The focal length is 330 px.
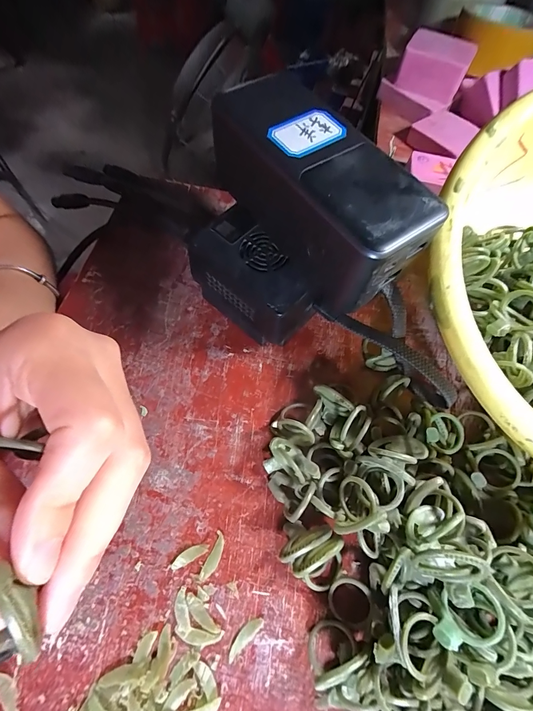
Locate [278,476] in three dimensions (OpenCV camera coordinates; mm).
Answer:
(7, 68, 188)

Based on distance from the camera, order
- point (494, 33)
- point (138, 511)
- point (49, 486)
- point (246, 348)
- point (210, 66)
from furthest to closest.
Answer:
point (210, 66)
point (494, 33)
point (246, 348)
point (138, 511)
point (49, 486)

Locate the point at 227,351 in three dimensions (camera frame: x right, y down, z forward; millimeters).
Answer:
(-26, -3, 222)

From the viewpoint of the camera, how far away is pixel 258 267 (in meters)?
0.193

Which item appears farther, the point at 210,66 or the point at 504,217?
the point at 210,66

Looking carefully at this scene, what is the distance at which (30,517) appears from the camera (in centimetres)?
8.7

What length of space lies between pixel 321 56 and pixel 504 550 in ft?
8.797

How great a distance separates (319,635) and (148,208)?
293 millimetres

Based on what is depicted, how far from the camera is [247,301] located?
0.193 m

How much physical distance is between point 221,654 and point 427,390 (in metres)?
0.185

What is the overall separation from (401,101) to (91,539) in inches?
19.79

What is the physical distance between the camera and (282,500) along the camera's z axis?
0.599ft

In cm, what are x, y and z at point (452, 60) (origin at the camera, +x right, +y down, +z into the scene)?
(19.3, -30.7, 34.5)

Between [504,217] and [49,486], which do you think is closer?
[49,486]

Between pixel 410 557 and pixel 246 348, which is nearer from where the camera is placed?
pixel 410 557

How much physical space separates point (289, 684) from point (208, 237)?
23.4cm

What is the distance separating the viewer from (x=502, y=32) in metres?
0.349

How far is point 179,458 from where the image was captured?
193 mm

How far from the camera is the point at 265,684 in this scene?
15.5 cm

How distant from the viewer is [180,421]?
202 mm

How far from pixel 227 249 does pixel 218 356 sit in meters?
0.068

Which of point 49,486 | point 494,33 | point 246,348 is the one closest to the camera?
point 49,486

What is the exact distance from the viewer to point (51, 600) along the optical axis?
0.092m
